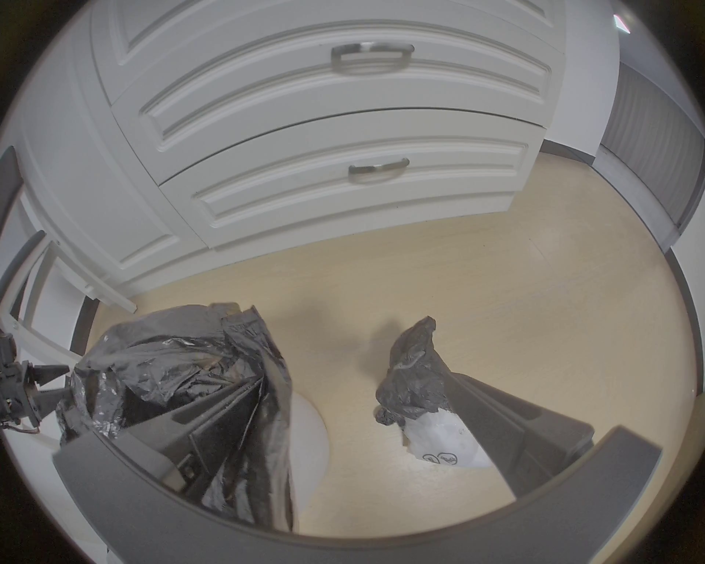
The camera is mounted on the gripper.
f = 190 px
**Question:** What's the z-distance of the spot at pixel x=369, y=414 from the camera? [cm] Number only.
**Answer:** 25.4

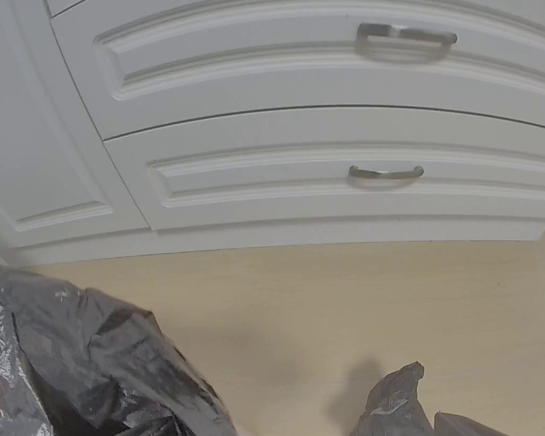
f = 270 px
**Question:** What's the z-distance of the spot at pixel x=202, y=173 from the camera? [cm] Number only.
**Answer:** 41.0

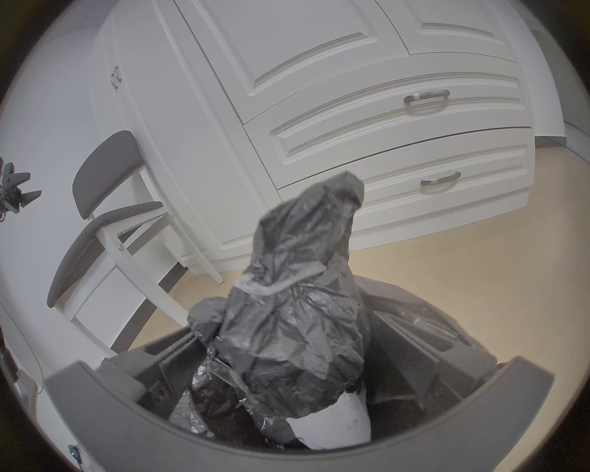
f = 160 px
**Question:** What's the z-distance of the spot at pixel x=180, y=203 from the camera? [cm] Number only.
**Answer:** 53.0

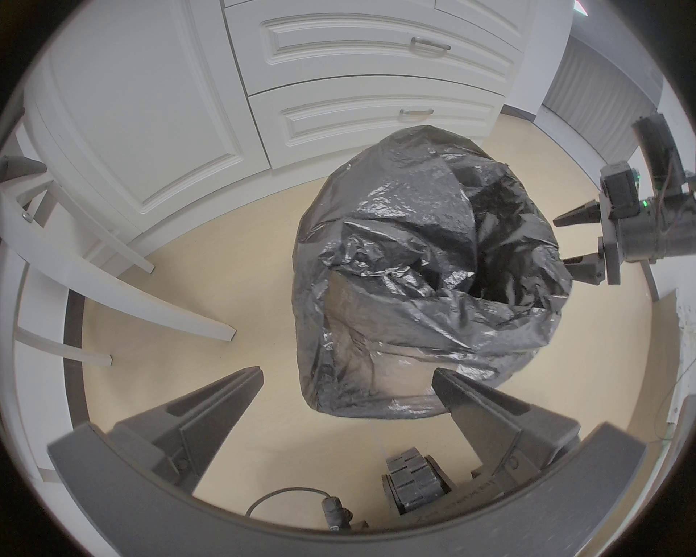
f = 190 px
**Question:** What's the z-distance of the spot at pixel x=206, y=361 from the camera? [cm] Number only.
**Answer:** 30.8

